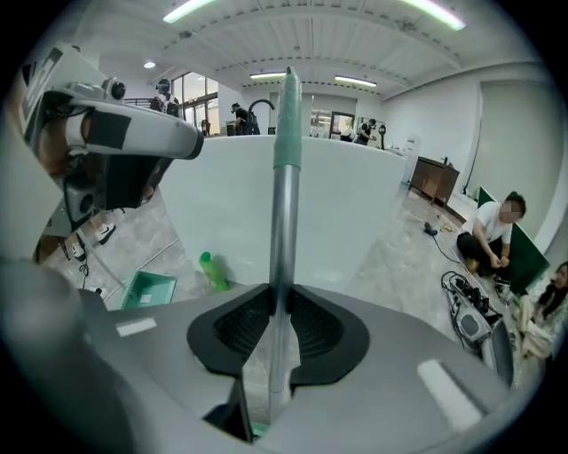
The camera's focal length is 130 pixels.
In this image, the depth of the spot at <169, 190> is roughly 34.0 centimetres.
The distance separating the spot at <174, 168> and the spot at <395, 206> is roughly 202.9 centimetres.
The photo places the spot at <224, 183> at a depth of 30.7 centimetres.
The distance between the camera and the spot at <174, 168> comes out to 30.1 centimetres.
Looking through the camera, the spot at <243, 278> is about 52.1 centimetres away.
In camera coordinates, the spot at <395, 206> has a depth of 139.6 centimetres.
